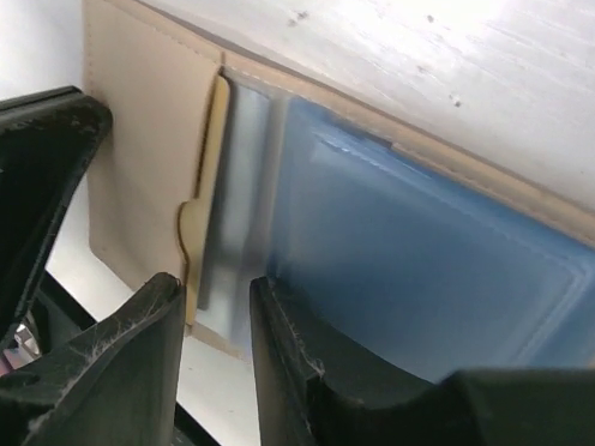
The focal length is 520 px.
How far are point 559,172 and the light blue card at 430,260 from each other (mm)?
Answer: 31
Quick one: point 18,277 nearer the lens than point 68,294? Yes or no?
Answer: Yes
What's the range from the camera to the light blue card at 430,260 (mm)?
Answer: 115
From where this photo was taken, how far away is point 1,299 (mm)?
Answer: 139
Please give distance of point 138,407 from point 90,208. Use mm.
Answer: 135
